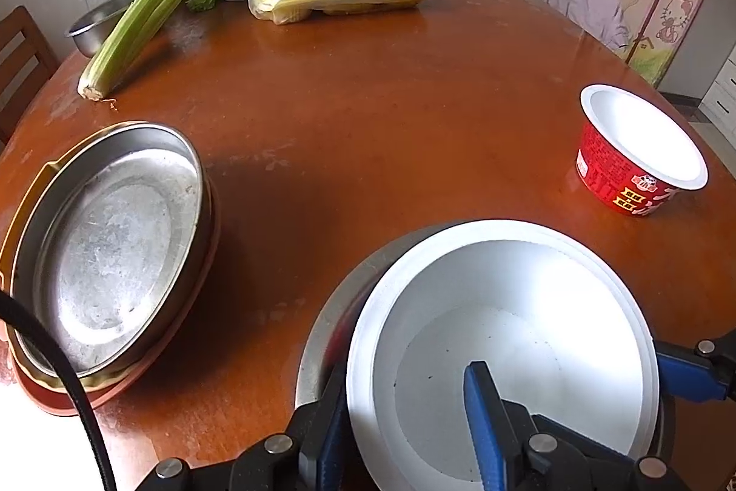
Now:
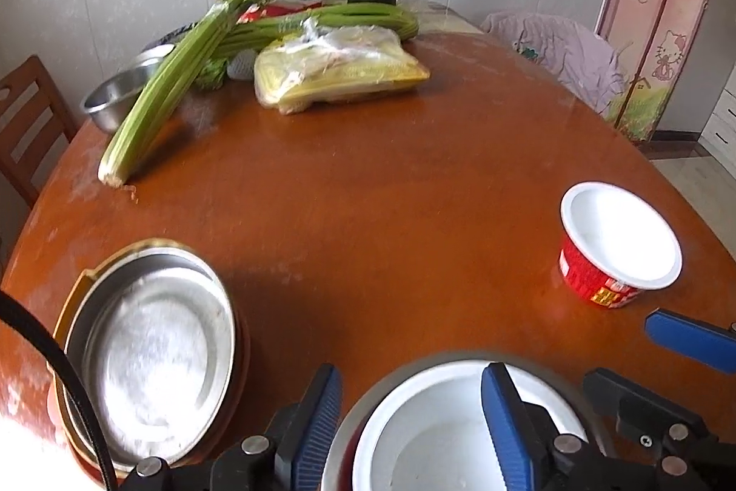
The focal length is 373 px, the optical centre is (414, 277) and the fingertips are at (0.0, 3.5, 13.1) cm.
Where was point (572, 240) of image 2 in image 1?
[596, 129]
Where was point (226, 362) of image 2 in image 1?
[189, 238]
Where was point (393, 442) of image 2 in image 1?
[398, 335]
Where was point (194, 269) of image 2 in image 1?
[165, 148]
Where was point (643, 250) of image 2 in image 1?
[668, 156]
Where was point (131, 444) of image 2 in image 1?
[77, 351]
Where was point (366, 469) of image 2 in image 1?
[365, 371]
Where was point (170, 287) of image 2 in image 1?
[138, 171]
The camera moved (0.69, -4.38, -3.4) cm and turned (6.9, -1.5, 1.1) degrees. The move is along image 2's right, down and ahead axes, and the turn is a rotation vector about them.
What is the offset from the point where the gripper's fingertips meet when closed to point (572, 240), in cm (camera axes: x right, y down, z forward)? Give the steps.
Same point in image 1: (596, 129)
Lens distortion: too large to triangulate
Estimated depth ~ 23.6 cm
Right of the camera ~ 10.7 cm
Down from the camera ~ -2.5 cm
Offset = (right, down, depth) - fingertips = (10.7, -2.5, 23.6) - (0.0, 3.5, 13.1) = (10.7, -6.0, 10.5) cm
Between the fingers? no
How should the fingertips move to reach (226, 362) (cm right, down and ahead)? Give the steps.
Same point in image 1: (189, 238)
Lens distortion: too large to triangulate
Estimated depth ~ 18.3 cm
Right of the camera ~ -10.4 cm
Down from the camera ~ 4.7 cm
Offset = (right, down, depth) - fingertips = (-10.4, 4.7, 18.3) - (0.0, 3.5, 13.1) = (-10.4, 1.2, 5.2) cm
Between the fingers? no
